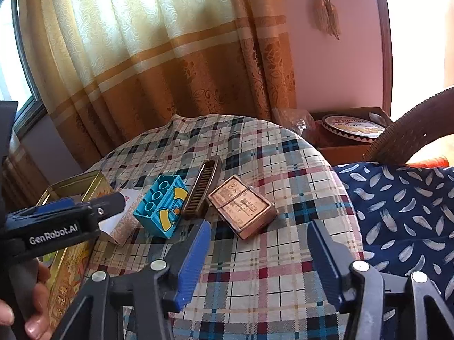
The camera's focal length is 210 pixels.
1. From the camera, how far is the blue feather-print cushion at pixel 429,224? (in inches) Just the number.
7.9
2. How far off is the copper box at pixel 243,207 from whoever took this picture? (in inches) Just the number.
7.8
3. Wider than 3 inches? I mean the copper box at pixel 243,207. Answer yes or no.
No.
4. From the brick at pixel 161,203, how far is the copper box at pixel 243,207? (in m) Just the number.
0.084
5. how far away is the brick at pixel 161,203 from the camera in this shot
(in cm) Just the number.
19.9
